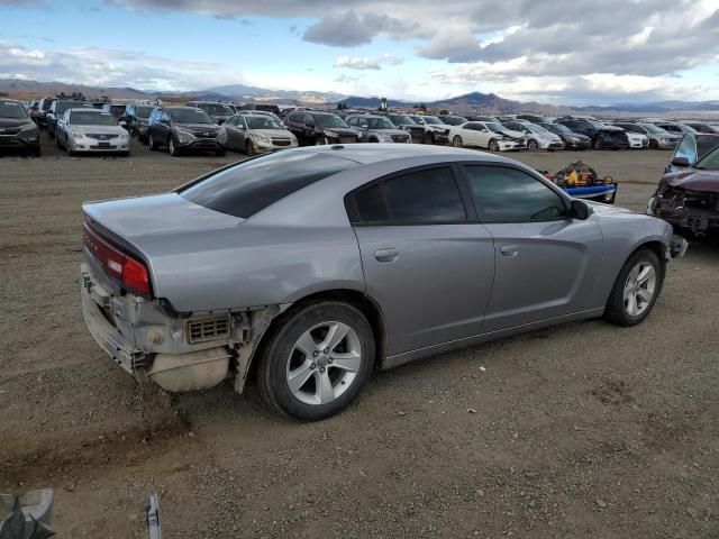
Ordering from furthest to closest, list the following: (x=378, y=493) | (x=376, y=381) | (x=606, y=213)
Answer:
(x=606, y=213), (x=376, y=381), (x=378, y=493)

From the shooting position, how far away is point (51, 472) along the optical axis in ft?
9.67

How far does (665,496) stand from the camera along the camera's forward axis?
2951 mm

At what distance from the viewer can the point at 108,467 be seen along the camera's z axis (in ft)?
9.87

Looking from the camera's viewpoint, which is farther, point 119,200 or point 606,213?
point 606,213

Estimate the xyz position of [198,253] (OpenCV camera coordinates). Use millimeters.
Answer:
(-805, -81, 2961)

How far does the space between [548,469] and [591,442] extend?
43 cm

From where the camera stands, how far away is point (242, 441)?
3297 millimetres

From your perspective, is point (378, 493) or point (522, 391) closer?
point (378, 493)

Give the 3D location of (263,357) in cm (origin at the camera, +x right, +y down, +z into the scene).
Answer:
(-52, 48, 322)

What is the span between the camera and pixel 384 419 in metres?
3.58

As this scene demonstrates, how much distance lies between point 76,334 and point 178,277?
218 cm

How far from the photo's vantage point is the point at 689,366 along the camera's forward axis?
4.46 m

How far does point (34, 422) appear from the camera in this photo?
3355 mm

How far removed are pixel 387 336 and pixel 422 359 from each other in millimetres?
871

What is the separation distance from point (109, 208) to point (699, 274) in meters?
6.56

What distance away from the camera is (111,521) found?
2635 millimetres

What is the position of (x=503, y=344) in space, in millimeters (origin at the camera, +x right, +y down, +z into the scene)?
(1150, 595, 4723)

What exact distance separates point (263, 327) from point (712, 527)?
7.72ft

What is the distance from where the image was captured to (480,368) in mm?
4277

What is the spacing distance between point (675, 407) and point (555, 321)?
3.33ft

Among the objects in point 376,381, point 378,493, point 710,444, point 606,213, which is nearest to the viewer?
point 378,493

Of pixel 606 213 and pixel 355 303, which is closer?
pixel 355 303
